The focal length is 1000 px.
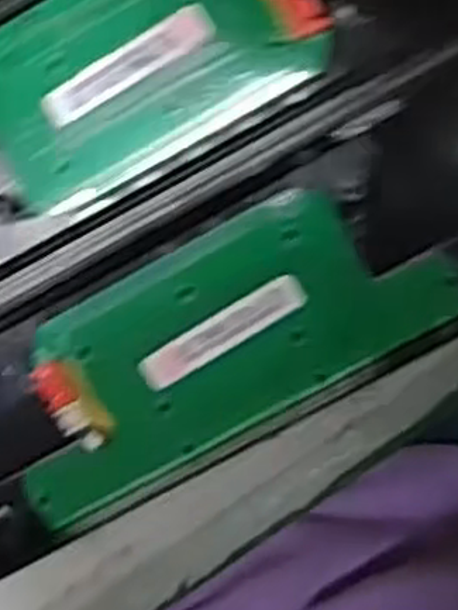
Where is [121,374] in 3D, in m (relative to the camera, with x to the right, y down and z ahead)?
(-0.031, 0.020, 0.290)

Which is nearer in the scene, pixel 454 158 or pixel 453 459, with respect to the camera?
pixel 454 158

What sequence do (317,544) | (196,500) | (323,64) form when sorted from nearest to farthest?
1. (323,64)
2. (196,500)
3. (317,544)

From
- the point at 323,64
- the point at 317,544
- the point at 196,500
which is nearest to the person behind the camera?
the point at 323,64

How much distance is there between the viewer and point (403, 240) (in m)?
0.288

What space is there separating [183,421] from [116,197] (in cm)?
6.7

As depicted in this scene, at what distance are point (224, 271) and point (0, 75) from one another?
83 millimetres

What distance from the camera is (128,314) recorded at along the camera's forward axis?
0.946 ft

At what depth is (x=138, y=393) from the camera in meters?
0.290

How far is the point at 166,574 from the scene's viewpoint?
12.35 inches

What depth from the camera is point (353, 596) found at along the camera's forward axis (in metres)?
0.353

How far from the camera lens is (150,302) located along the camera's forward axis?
0.287 m

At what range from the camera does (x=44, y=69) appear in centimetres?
28.0

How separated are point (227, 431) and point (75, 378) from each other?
46 mm

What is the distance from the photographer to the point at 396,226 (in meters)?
0.288

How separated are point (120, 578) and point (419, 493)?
150 mm

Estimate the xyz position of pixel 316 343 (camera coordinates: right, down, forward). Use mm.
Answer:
(25, 11, 286)

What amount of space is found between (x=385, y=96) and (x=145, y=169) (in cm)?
7.1

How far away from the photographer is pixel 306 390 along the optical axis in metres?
0.290

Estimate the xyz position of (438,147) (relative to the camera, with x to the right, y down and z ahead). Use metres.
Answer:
(0.060, -0.045, 0.282)

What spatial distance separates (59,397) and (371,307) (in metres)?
0.092

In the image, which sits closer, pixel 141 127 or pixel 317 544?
pixel 141 127

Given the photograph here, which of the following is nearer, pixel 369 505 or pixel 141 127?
pixel 141 127
